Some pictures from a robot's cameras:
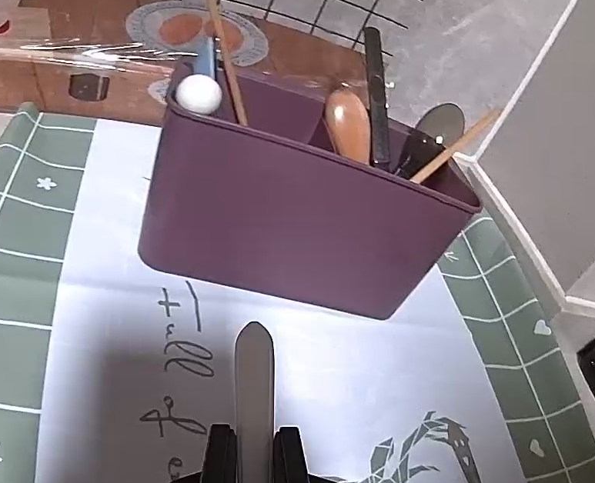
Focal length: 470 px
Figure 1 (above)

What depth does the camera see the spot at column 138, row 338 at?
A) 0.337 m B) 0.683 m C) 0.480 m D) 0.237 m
D
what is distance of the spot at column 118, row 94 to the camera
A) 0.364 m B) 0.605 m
A
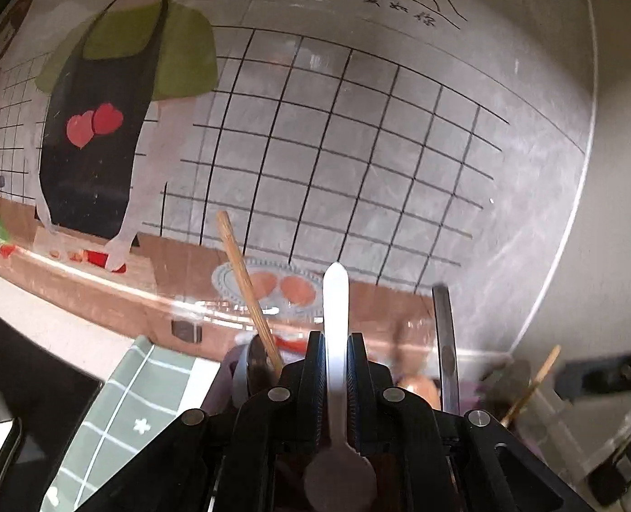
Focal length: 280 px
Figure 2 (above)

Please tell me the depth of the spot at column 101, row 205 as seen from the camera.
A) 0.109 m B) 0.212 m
B
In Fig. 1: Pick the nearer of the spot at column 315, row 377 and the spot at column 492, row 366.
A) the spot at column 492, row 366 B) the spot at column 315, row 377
B
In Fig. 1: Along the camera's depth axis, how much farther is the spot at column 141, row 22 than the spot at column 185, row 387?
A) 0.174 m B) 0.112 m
B
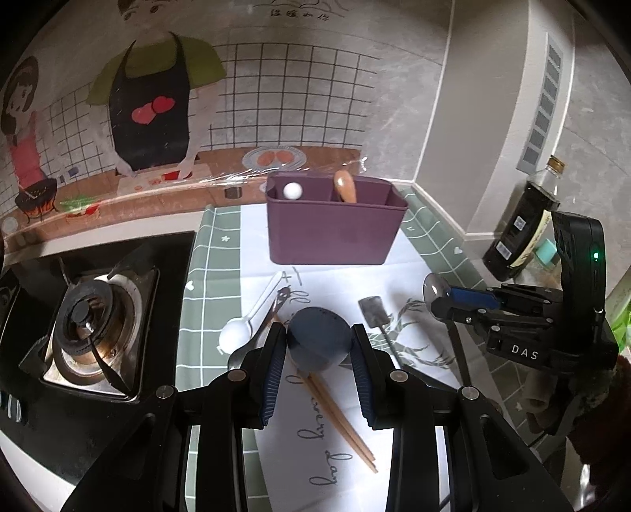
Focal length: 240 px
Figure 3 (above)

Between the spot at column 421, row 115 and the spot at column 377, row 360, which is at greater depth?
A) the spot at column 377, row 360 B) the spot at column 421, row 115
B
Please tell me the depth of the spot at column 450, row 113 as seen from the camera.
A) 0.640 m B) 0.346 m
B
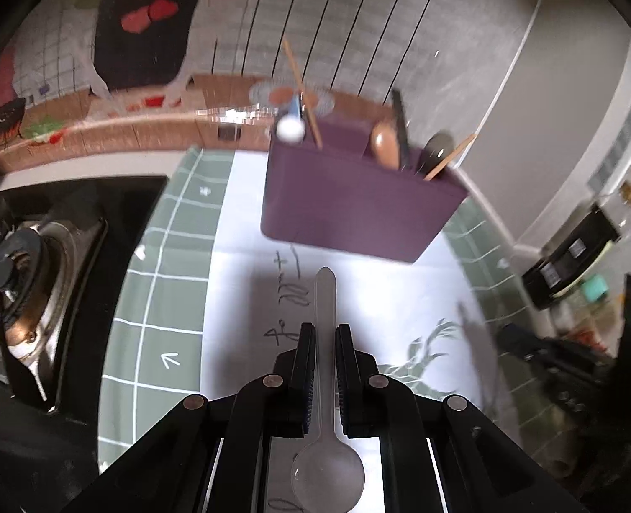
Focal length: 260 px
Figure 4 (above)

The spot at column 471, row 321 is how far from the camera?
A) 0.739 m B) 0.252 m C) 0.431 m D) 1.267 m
B
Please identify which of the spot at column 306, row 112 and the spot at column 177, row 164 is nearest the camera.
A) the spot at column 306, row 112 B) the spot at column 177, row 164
A
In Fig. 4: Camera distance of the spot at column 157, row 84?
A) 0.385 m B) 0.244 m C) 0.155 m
B
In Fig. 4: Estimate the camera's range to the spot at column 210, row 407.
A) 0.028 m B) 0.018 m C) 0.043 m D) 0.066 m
D
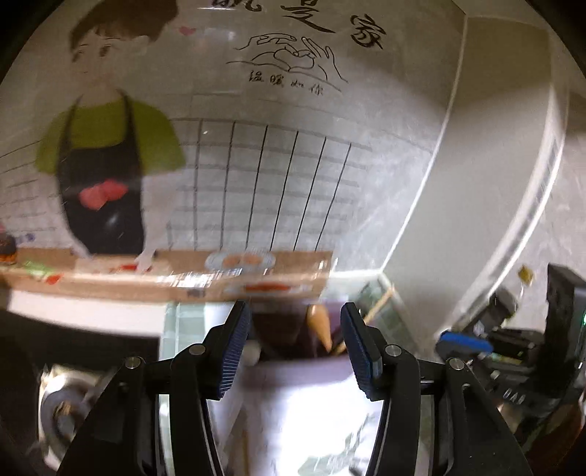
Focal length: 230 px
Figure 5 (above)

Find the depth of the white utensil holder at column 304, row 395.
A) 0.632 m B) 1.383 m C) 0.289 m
C
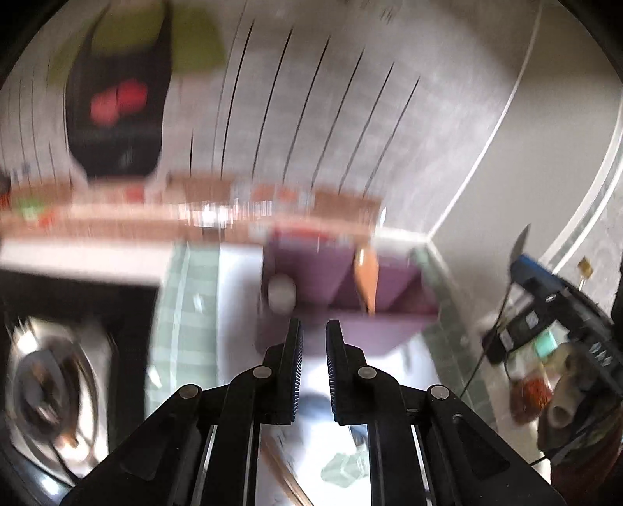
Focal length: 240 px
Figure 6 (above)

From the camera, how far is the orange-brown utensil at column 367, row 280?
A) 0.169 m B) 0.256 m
B
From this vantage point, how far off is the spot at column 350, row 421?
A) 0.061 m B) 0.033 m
A
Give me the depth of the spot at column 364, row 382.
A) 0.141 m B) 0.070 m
B
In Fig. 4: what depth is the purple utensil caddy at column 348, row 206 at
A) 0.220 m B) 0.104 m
A
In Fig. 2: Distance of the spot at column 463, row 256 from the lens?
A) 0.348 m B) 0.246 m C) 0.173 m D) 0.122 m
B
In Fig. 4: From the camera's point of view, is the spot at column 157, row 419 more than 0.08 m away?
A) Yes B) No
A
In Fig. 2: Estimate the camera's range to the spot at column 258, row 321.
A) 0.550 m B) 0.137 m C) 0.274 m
B
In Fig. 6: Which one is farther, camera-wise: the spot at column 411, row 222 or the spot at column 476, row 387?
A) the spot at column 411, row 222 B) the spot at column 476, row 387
A
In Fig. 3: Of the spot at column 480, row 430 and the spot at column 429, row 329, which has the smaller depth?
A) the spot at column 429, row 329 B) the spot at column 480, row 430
B
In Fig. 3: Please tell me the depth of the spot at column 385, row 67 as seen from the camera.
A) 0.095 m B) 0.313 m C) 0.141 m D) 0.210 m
B
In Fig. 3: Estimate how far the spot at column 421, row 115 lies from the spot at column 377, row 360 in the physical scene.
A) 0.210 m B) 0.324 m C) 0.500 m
C
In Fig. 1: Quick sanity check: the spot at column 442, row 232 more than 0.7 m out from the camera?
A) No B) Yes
A
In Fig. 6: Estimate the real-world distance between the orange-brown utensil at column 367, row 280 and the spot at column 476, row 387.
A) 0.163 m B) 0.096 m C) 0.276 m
C
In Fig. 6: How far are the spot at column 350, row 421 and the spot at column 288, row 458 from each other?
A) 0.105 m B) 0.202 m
B
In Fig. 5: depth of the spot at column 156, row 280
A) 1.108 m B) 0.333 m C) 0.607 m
B
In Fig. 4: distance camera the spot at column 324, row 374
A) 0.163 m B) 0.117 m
B
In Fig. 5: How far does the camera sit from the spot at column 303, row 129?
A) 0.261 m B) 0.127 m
A
